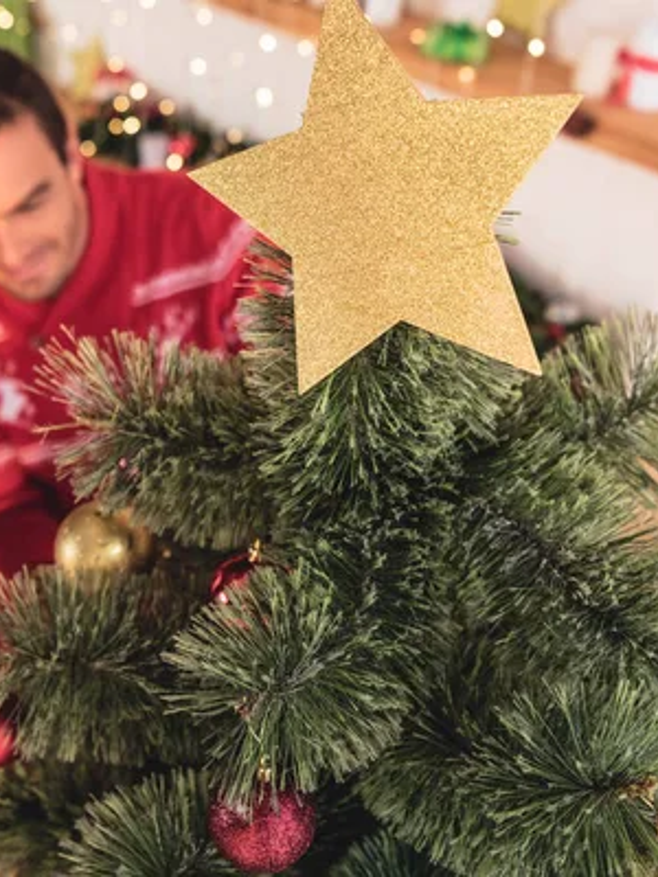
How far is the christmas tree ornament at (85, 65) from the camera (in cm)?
197.8
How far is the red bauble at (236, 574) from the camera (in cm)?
55.8
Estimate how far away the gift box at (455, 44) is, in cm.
126.5
